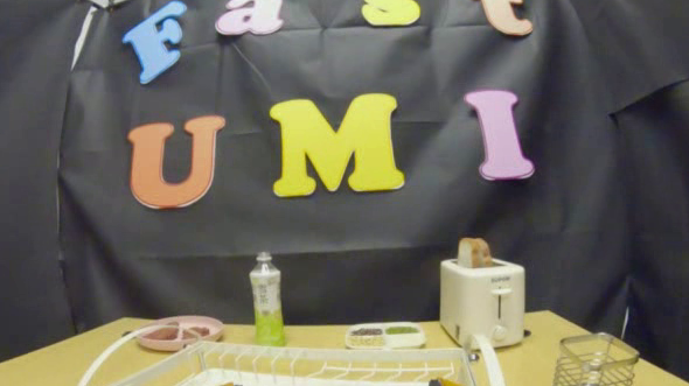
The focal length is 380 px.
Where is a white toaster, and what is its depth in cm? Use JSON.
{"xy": [482, 301], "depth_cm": 61.3}
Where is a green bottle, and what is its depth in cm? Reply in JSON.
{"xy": [265, 301], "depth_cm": 72.7}
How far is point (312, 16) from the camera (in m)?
1.003
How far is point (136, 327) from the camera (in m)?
0.869
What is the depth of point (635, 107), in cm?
76.9
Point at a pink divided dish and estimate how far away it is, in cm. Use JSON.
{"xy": [176, 331], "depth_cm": 79.0}
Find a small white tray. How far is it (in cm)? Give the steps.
Pixel: (385, 336)
Endpoints: (346, 335), (424, 335)
Apparent size = 424 - 346 = 78 px
Actual size ≈ 16.0 cm
Distance from the camera = focal length * actual size / apparent size = 380 * 16.0 / 78 = 77.9 cm
